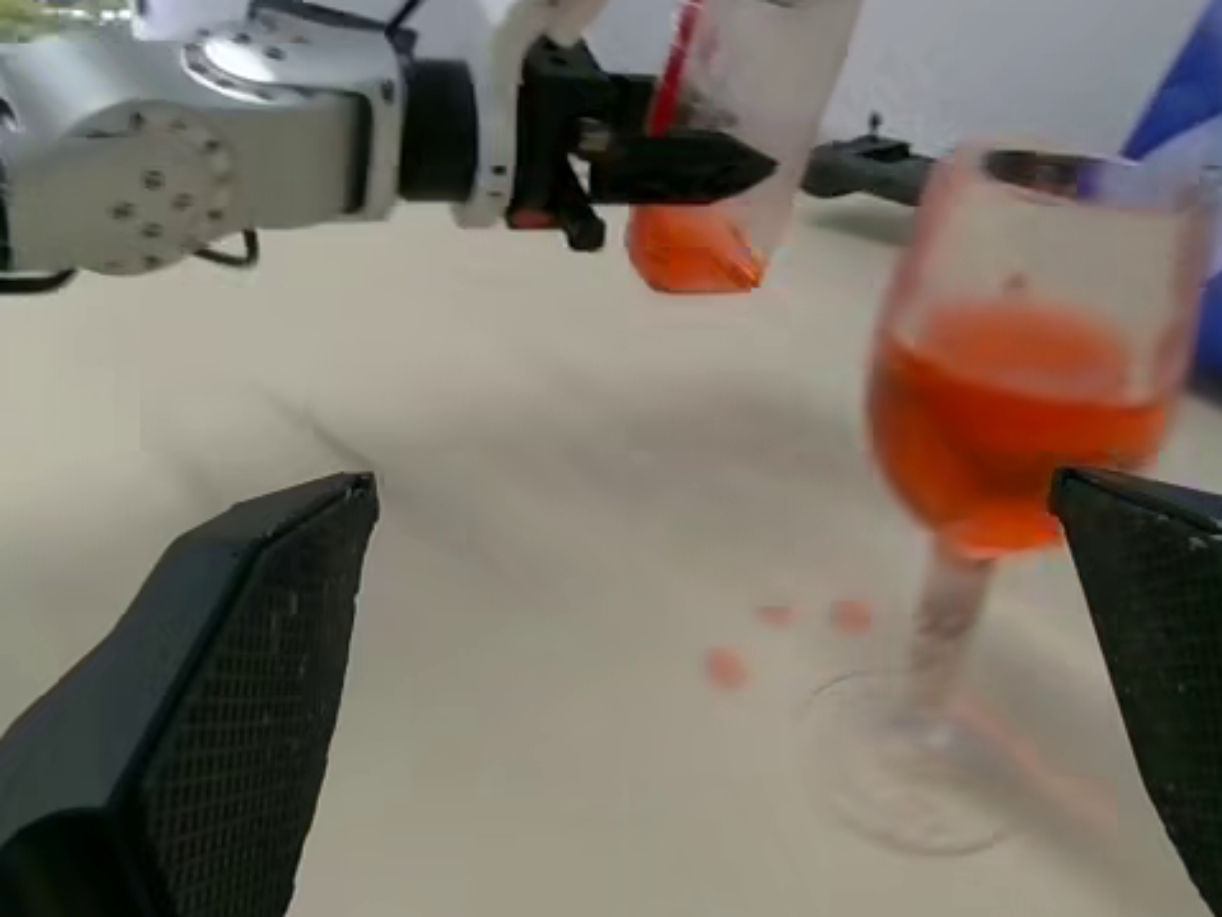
How broad is the little drink located at [696, 253]? A rough figure will do. Spell it out.
=> Five centimetres
Depth reading at the little drink located at [696, 253]? A rough figure will do. Spell it out.
=> Forty-two centimetres
